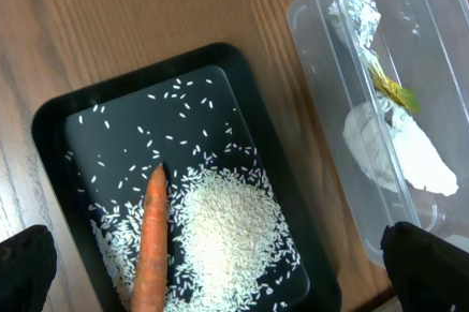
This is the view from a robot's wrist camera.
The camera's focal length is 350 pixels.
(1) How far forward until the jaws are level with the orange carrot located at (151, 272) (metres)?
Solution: ~0.135 metres
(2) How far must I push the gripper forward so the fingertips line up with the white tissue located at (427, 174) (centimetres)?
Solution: ~22.3 centimetres
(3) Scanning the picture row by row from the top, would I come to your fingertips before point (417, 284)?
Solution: Yes
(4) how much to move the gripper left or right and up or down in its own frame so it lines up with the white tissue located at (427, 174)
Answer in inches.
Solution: Right by 8.5 inches, down by 5.2 inches
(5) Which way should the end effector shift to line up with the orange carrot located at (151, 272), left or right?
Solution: Left
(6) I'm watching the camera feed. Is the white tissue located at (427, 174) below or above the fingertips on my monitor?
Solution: Above
